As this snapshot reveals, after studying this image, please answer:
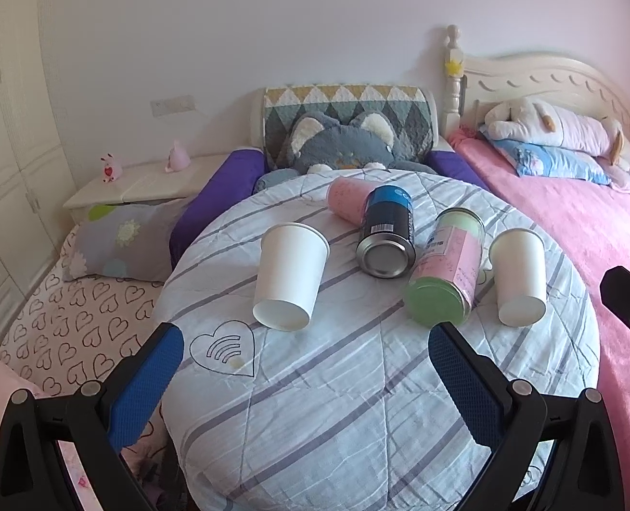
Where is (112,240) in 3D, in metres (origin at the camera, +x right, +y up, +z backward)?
(-0.769, 0.047, -0.939)

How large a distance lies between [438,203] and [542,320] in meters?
0.258

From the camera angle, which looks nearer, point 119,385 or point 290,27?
point 119,385

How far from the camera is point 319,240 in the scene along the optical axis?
0.981ft

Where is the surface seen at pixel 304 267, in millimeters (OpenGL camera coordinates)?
(-9, -11, -273)

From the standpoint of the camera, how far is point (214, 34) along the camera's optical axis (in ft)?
3.188

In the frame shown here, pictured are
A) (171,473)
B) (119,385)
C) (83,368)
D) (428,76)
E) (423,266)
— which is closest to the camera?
(119,385)

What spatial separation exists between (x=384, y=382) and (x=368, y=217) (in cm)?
18.4

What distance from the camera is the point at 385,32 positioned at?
3.111ft

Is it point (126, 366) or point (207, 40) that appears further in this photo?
point (207, 40)

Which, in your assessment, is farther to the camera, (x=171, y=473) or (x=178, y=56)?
(x=178, y=56)

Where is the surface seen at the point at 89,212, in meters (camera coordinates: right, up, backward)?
(-1.026, 0.184, -1.055)

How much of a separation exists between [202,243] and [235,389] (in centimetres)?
22.8

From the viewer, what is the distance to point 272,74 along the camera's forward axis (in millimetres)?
1101

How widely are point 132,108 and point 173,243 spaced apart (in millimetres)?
1051

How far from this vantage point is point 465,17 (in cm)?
84.4

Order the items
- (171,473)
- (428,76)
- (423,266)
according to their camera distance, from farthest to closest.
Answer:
(428,76) → (171,473) → (423,266)

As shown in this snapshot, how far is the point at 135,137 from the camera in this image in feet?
4.213

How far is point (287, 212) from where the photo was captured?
442 millimetres

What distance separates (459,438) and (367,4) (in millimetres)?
1358

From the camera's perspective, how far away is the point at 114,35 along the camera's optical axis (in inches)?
35.88

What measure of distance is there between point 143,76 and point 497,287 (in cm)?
159.5

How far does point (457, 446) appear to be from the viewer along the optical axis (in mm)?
172
